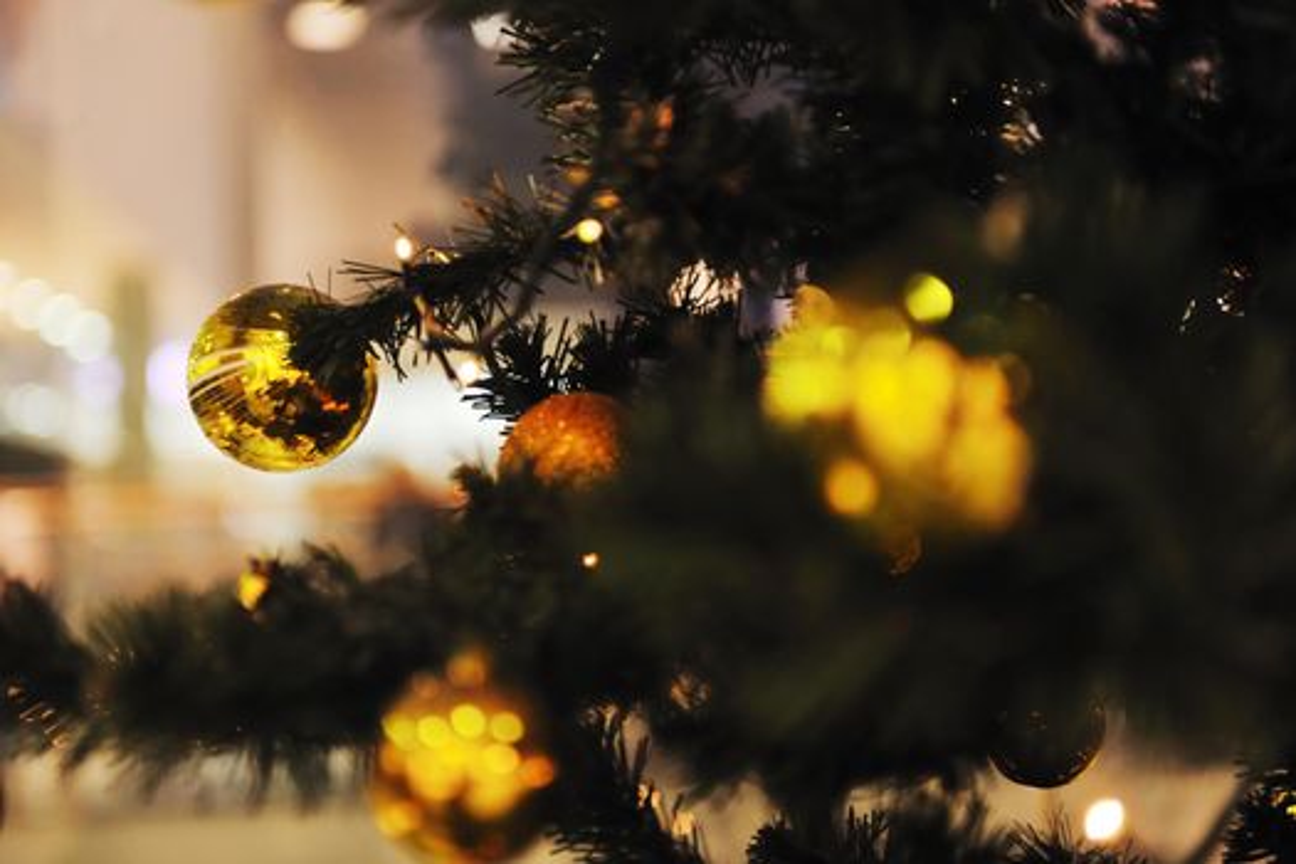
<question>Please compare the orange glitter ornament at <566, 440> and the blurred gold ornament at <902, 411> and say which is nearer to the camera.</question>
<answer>The blurred gold ornament</answer>
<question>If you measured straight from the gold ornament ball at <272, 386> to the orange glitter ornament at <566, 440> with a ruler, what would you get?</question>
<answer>0.204 m</answer>
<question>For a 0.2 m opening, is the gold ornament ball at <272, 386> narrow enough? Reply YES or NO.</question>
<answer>YES</answer>
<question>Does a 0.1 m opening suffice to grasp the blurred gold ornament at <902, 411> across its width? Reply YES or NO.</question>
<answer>YES</answer>
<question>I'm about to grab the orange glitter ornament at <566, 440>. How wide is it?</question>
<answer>0.048 m</answer>
